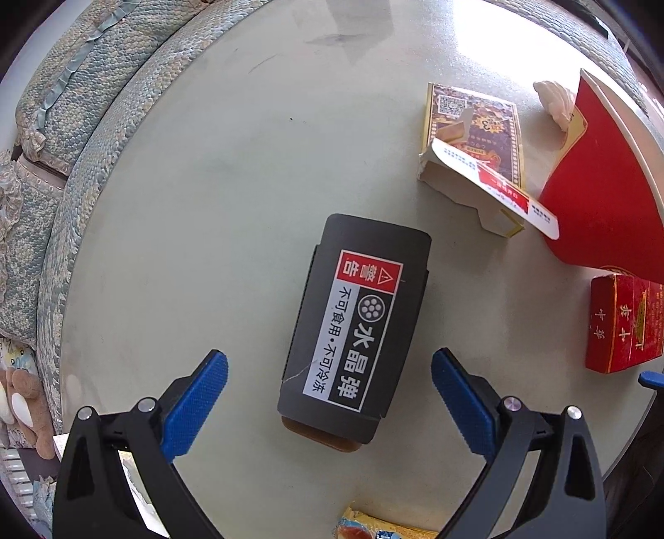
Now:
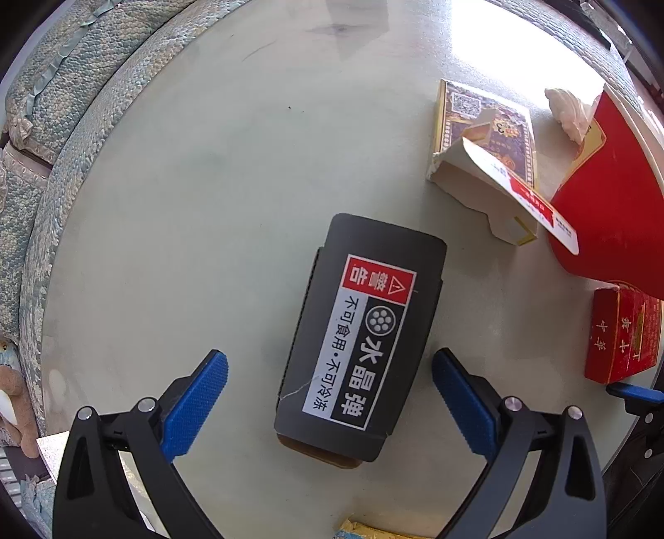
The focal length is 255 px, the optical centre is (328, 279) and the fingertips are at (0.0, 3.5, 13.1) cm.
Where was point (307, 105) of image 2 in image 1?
[308, 114]
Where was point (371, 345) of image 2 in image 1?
[363, 331]
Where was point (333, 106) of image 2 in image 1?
[332, 115]
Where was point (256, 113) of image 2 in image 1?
[262, 124]
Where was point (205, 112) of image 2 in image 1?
[215, 124]
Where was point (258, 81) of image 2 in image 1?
[263, 93]
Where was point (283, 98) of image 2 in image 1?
[286, 108]
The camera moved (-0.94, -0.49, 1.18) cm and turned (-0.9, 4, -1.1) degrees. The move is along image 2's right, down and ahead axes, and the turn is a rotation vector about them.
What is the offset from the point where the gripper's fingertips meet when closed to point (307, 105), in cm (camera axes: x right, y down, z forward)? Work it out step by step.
Same point in image 1: (308, 114)
Lens distortion: significant, but it mostly cancels in the depth
Corrected for the turn = (308, 114) rotated by (0.9, -4, 1.1) degrees = (293, 106)
Parallax in x = 293 - 307 = -14 px
Pixels from centre = 293 - 328 = -35 px
Depth = (focal length * move right - pixels from centre * move ahead) / parallax = (255 * (-0.94) - (-35) * 1.18) / (-14) = (-239.7 - (-41.3)) / (-14) = -198.4 / (-14) = 14.2 cm
Right of the camera ~ -1.4 cm
Down from the camera ~ -11.7 cm
From the fingertips = (right, down, depth) - fingertips = (-1.4, -11.7, 14.2) - (0.0, 3.5, 13.1) = (-1.4, -15.2, 1.1) cm
Would closing now pinch that exact spot? no
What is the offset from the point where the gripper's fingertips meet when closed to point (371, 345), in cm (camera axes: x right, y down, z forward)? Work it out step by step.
Same point in image 1: (363, 331)
Lens distortion: small
Corrected for the turn = (363, 331) rotated by (0.9, -4, 1.1) degrees = (344, 327)
Parallax in x = 344 - 371 = -27 px
Pixels from centre = 344 - 328 = 16 px
Depth = (focal length * move right - pixels from centre * move ahead) / parallax = (255 * (-0.94) - 16 * 1.18) / (-27) = (-239.7 - 18.88) / (-27) = -258.58 / (-27) = 9.6 cm
Right of the camera = (x - centre x) * depth / focal length = (371 - 328) * 9.6 / 255 = 1.6 cm
Down from the camera = (y - centre y) * depth / focal length = (345 - 279) * 9.6 / 255 = 2.5 cm
From the fingertips = (right, down, depth) - fingertips = (1.6, 2.5, 9.6) - (0.0, 3.5, 13.1) = (1.6, -1.0, -3.5) cm
Would closing now pinch that exact spot? maybe
